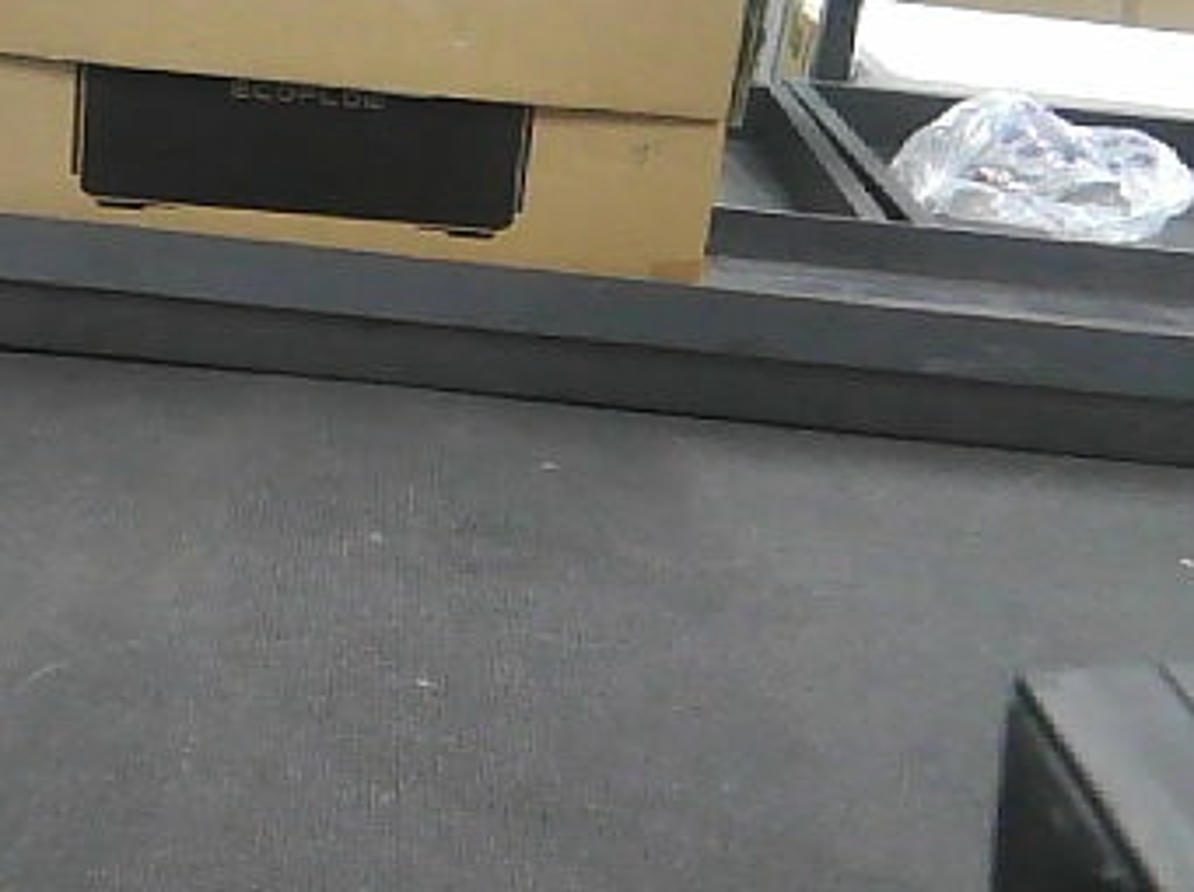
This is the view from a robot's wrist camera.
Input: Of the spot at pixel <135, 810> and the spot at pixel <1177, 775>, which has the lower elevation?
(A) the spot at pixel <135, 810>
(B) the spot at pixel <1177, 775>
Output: A
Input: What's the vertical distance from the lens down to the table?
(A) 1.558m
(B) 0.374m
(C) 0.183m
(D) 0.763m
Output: B
